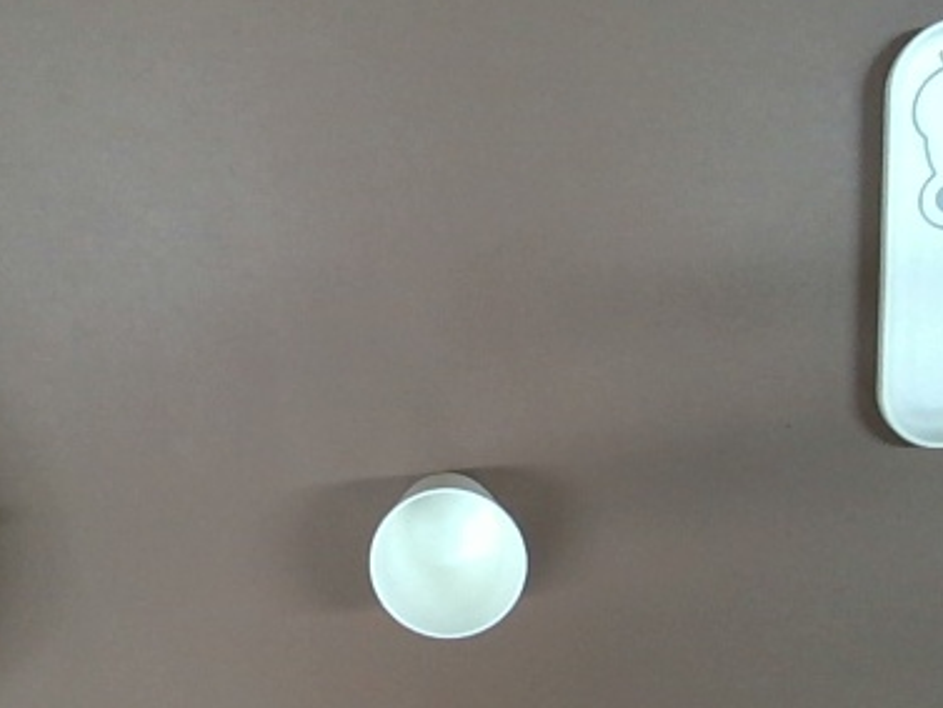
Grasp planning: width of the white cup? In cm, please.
7.6 cm
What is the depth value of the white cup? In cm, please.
50.4 cm
